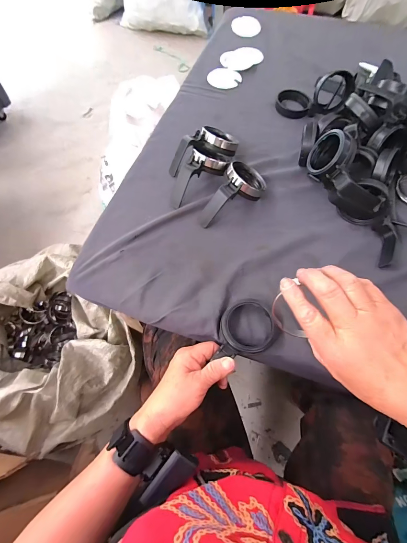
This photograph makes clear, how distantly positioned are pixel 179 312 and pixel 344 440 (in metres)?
0.28

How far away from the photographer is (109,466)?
283mm

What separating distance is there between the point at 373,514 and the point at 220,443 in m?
0.21

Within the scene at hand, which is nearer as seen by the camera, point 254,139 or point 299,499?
point 299,499

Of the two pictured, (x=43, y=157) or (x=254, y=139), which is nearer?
(x=254, y=139)

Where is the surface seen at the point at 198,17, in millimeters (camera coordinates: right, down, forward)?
(-26, -1447, 1526)

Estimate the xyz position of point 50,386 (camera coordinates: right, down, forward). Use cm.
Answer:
(-30.0, 22.5, 52.5)

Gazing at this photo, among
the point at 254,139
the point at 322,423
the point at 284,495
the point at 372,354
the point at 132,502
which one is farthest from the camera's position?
the point at 254,139

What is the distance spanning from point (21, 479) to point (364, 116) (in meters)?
0.90

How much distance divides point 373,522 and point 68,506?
0.36 m

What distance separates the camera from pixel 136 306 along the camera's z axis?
0.37 metres

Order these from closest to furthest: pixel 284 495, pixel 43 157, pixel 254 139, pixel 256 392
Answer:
pixel 284 495
pixel 254 139
pixel 256 392
pixel 43 157

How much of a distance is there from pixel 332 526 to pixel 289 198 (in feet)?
1.41

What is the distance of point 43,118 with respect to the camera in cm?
131.0

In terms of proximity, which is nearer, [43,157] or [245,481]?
[245,481]

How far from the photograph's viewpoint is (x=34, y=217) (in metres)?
1.05

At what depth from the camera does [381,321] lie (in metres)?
0.22

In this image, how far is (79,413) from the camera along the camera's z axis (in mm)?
574

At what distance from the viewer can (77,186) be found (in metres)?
1.13

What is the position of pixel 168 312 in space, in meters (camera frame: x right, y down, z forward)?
(-0.049, 0.057, 0.371)

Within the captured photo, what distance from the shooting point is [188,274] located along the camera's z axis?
39.5 centimetres

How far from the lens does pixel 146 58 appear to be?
161.4 cm

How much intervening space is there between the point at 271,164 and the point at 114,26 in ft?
6.34
